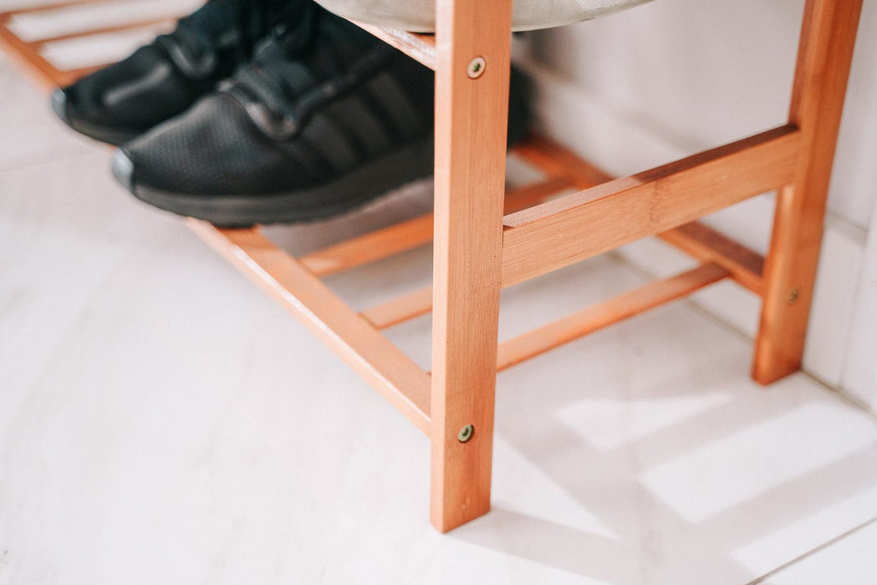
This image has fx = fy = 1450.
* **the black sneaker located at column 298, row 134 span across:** 5 inches
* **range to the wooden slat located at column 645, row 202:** 29 inches
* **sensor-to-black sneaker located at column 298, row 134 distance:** 36 inches
